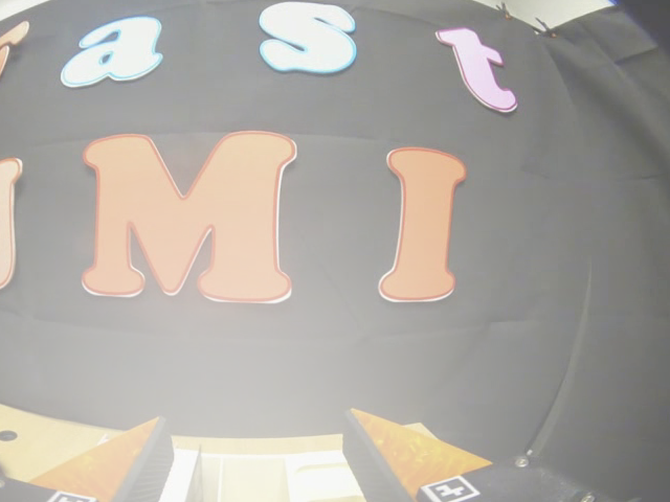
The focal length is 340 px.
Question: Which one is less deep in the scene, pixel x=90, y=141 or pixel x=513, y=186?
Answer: Pixel x=90, y=141.

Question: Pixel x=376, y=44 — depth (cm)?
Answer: 55.5 cm.

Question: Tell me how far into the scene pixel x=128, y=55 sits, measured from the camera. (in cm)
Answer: 46.6 cm.

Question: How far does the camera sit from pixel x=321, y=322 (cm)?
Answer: 54.8 cm.

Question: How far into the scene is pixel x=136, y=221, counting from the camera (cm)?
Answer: 45.3 cm.

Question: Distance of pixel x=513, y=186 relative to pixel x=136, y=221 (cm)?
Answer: 69.8 cm.

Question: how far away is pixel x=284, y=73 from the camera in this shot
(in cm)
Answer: 51.0 cm.

